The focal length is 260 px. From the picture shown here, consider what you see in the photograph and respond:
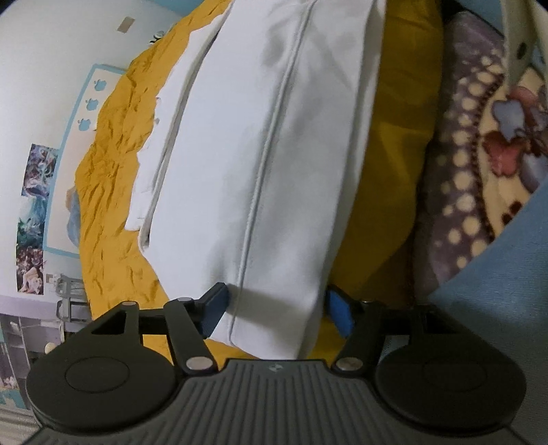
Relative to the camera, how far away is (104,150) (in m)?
1.266

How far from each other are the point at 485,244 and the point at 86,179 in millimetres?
1818

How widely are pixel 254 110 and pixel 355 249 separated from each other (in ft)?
0.363

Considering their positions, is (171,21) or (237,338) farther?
(171,21)

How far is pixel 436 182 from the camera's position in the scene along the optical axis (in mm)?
193

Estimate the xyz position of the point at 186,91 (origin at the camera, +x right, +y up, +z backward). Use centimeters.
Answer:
(-15.4, 24.1, -38.9)

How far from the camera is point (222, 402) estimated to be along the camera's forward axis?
0.160 feet

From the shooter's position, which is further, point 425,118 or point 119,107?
point 119,107

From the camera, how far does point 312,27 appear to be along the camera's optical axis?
0.456 ft

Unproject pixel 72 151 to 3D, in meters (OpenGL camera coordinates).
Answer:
(-1.578, 0.604, -1.481)

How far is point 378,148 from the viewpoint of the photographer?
0.499ft

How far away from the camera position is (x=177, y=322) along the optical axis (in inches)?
3.21

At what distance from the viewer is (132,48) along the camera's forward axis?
1.517 metres

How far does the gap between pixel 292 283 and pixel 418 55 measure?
0.714 ft

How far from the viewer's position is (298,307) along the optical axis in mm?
132

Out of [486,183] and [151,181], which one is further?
[151,181]

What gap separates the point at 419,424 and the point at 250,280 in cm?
11.5
